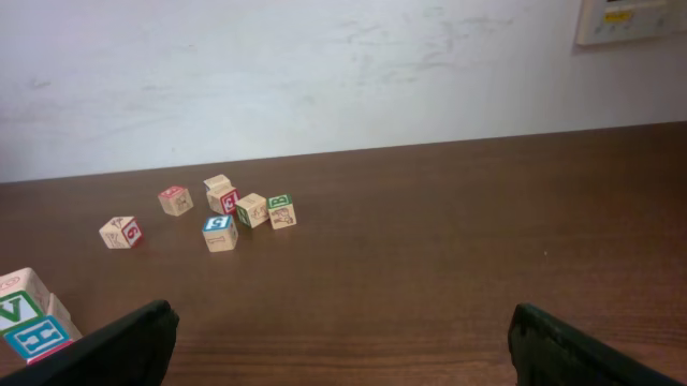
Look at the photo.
Please say whether the blue-and-white cube at (220,234) lies to the right of the robot's hand.
No.

What's the depth of the blue-and-white cube at (220,234) in this frame?
0.398 metres.

